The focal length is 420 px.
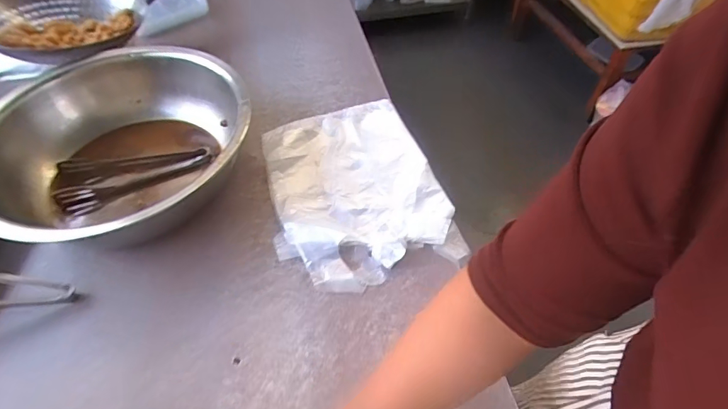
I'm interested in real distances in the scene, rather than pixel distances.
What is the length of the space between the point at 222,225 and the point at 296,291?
0.159m

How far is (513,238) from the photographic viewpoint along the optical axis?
12.85 inches

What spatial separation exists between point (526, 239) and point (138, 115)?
2.328ft

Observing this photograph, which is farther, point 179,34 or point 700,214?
point 179,34

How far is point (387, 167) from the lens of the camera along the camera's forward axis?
703mm

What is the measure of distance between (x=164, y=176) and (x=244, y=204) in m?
0.150

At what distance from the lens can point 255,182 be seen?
68.9 centimetres

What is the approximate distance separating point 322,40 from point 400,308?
1.976ft

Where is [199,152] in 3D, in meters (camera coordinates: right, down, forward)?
(-0.272, -0.086, 0.700)

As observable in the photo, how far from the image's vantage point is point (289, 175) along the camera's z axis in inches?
26.82

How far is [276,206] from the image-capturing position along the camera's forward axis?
25.48 inches

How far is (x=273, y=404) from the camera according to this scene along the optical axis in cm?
48.3

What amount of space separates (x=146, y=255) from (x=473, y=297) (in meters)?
0.462

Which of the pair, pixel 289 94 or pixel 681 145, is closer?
pixel 681 145

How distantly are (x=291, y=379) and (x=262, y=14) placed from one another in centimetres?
98.6

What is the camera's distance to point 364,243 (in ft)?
1.937

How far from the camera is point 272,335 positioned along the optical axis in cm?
53.0

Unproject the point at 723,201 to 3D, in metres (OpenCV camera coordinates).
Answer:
(0.148, -0.001, 0.174)

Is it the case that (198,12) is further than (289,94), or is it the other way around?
(198,12)

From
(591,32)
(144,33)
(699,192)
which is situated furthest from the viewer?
(591,32)

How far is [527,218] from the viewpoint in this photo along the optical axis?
31.9 cm

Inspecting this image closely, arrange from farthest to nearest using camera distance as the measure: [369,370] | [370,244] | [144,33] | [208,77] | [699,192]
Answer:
[144,33] > [208,77] > [370,244] > [369,370] > [699,192]

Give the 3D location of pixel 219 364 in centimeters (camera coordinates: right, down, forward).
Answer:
(-17.5, 19.4, 51.3)
